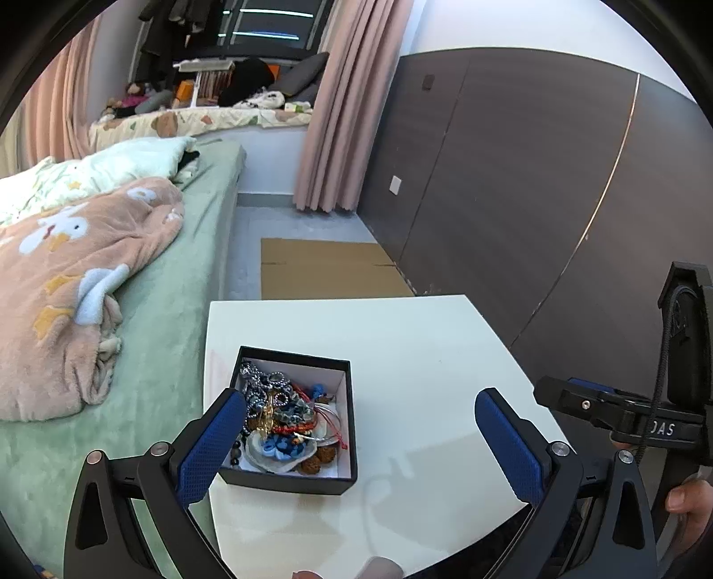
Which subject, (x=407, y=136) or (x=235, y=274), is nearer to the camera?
(x=235, y=274)

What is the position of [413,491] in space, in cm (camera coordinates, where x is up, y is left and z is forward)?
(-17.6, -5.3, 21.9)

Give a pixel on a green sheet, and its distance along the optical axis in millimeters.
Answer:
(178, 312), 315 millimeters

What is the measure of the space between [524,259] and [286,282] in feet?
2.95

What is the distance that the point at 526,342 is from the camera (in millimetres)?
711

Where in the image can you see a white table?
(424, 348)

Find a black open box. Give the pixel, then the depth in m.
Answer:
(339, 370), 0.256 m

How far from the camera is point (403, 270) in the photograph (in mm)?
1349

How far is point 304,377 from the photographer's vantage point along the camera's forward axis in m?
0.26

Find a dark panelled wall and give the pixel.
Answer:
[535, 178]

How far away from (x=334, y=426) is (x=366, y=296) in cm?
96.5

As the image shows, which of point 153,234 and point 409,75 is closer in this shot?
point 153,234

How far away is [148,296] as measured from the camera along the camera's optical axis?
31.4 cm

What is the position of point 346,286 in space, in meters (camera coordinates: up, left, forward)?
(0.101, 0.053, 1.192)

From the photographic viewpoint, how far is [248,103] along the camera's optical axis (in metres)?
1.26

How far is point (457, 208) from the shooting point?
0.96 m

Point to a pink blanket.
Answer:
(67,290)

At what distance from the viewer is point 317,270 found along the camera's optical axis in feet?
4.05

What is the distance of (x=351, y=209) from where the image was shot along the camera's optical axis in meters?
1.73

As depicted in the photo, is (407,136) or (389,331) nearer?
(389,331)

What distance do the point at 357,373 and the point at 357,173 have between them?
1.55 m

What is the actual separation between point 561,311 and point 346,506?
0.71 m
